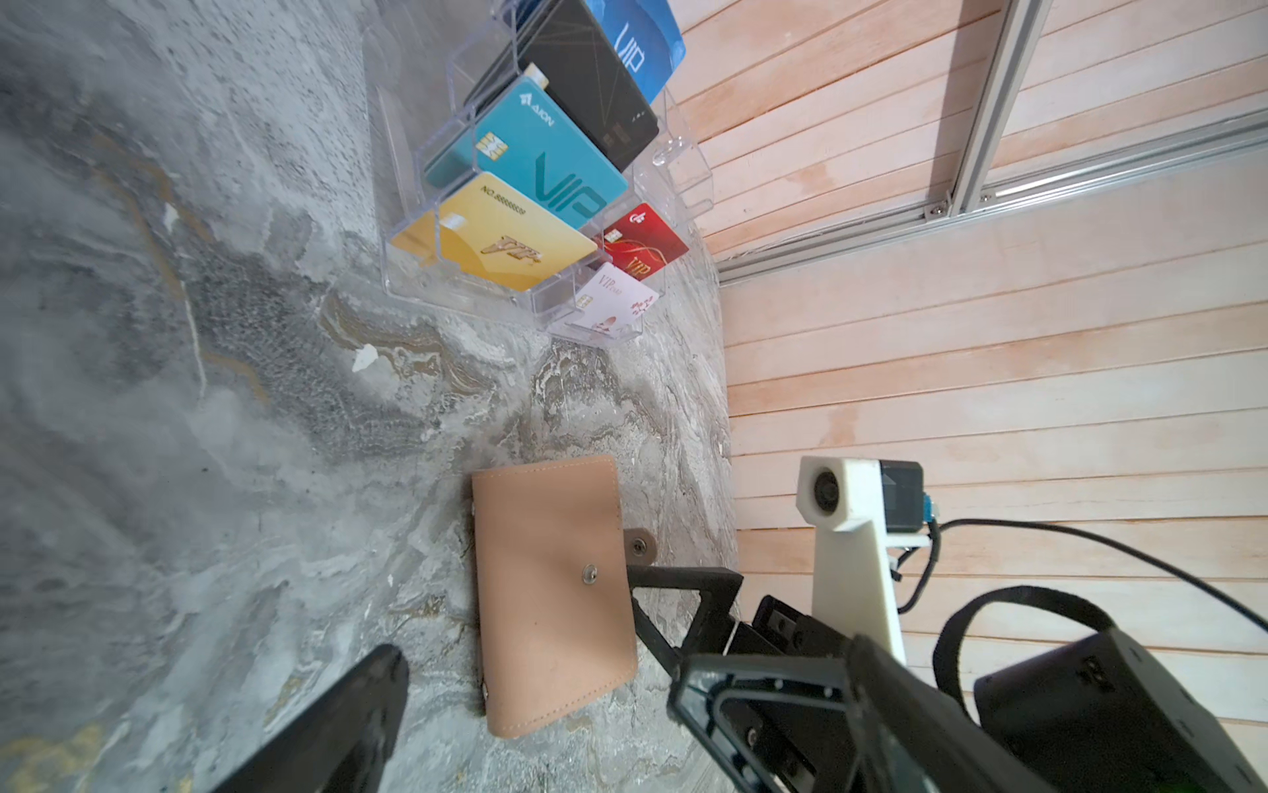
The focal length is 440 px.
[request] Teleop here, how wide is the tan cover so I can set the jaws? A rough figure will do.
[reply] 8 centimetres
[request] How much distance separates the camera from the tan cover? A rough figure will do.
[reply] 20 centimetres
